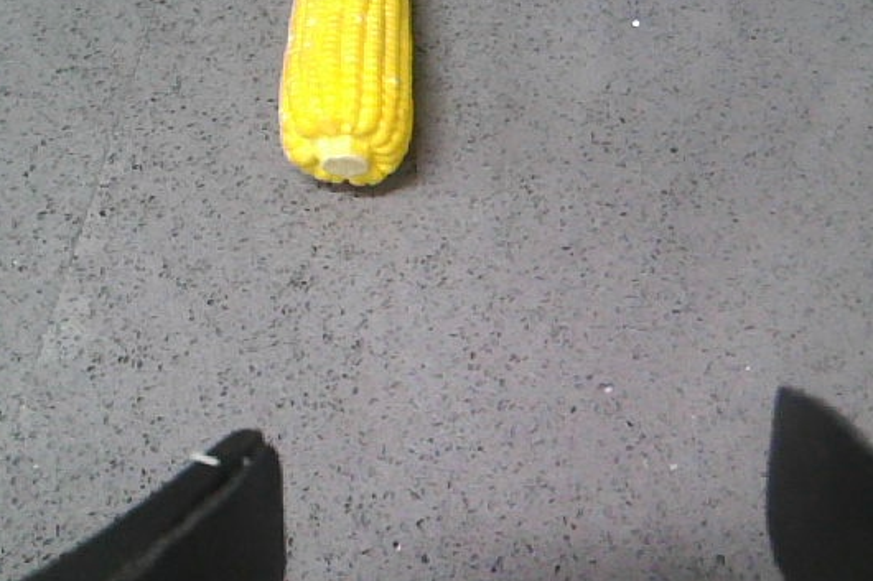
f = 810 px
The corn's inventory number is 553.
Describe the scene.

A yellow ear of corn lies on a grey, speckled surface, near the top of the view and partly cut off by the edge. Two dark gripper fingers reach in from the bottom left and bottom right. The surface between them is clear.

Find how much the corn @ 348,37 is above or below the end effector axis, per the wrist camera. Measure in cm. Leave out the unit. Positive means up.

4.1

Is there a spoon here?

No, there's no spoon in view.

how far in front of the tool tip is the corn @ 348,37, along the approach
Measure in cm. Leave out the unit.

22.9

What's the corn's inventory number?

The corn's inventory number is 553.

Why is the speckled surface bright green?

It's grey, not green.

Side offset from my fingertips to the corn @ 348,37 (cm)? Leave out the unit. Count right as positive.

-7.0

